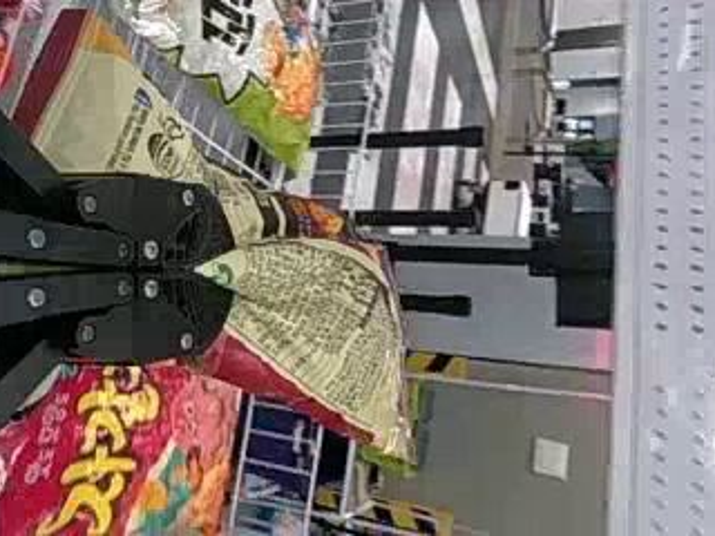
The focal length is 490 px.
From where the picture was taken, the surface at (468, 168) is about 571.1 centimetres away.
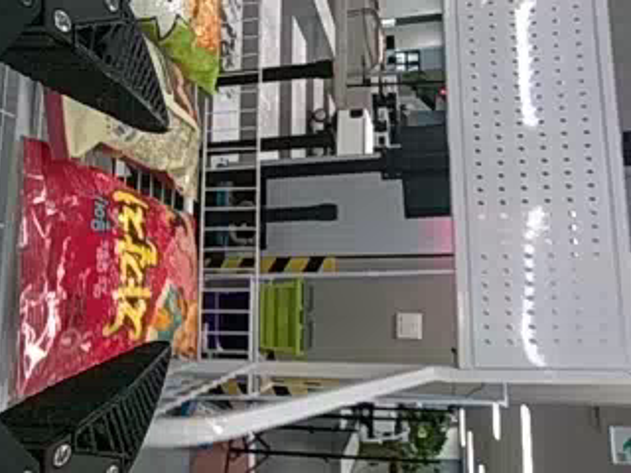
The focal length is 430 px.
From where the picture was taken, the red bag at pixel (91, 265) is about 33.0 centimetres away.
